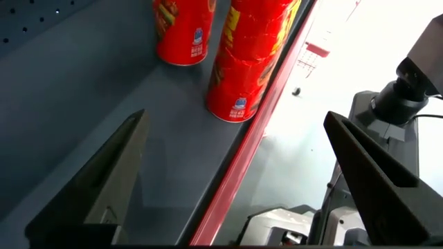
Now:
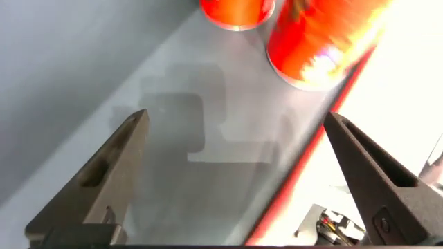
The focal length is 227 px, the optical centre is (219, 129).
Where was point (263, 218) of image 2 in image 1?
[225, 177]
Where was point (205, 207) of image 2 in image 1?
[187, 174]
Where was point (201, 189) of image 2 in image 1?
[182, 164]
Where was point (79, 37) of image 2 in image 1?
[83, 76]
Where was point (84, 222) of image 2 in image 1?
on the gripper
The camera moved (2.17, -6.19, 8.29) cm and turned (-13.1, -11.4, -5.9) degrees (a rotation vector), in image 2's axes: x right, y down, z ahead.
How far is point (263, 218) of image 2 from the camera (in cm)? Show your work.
In image 1: (225, 177)
Lens distortion: small
Corrected for the turn = (225, 177) rotated by (13.1, 11.4, 5.9) degrees = (268, 128)
Disparity in y = 128 - 218 = -90 px
Pixels from centre = 128 - 129 = -1 px
Depth = (focal length · move down - pixels from centre · move ahead) / disparity = (227 · (-6.19) - (-1) · 8.29) / (-90) = (-1405.13 - (-8.29)) / (-90) = -1396.84 / (-90) = 15.5 cm
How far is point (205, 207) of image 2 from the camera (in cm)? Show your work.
In image 1: (187, 174)
Lens distortion: small
Corrected for the turn = (187, 174) rotated by (13.1, 11.4, 5.9) degrees = (231, 120)
Disparity in y = 120 - 207 = -87 px
Pixels from centre = 120 - 129 = -9 px
Depth = (focal length · move down - pixels from centre · move ahead) / disparity = (227 · (-6.19) - (-9) · 8.29) / (-87) = (-1405.13 - (-74.61)) / (-87) = -1330.52 / (-87) = 15.3 cm
